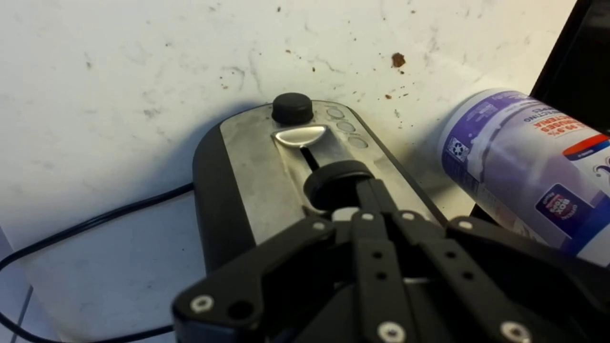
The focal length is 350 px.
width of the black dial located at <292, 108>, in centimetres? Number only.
2.7

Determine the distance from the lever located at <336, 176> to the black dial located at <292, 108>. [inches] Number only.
3.0

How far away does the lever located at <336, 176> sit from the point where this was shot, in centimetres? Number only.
17.4

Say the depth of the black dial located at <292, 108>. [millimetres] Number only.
232

